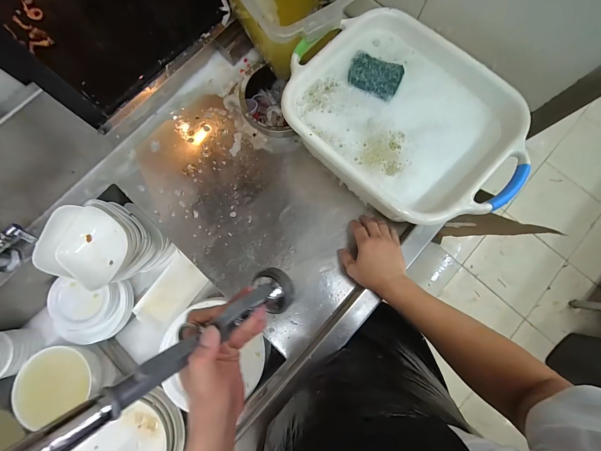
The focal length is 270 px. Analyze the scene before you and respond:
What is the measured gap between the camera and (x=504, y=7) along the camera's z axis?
0.44 meters

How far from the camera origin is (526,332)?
1282 millimetres

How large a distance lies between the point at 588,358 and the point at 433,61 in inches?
51.60

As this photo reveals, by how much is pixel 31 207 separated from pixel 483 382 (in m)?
0.92

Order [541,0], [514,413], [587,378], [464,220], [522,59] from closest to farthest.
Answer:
[514,413] → [541,0] → [522,59] → [464,220] → [587,378]

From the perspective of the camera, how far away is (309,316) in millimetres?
557

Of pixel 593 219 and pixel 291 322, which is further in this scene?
pixel 593 219

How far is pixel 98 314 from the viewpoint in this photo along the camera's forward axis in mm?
683

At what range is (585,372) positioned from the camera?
1.05 m

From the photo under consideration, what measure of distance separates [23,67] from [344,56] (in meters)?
0.56

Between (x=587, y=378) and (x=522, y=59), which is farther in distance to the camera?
(x=587, y=378)

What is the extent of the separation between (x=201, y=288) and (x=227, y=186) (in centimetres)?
31.7

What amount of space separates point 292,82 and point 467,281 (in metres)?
1.32

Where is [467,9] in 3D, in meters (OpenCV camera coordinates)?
(0.297, -0.382, 0.472)

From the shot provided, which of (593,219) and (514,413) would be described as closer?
(514,413)

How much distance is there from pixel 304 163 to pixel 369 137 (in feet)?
0.56

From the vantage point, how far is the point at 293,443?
336 mm

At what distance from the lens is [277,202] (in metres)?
0.61

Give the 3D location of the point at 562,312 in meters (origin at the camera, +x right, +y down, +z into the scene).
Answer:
(1.292, 0.426, 1.311)

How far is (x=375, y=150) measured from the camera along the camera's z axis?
19.44 inches

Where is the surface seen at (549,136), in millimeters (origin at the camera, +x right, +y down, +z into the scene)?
(1241, -446, 1327)

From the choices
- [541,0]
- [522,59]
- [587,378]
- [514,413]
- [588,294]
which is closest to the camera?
[514,413]

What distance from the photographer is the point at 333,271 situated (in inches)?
22.56
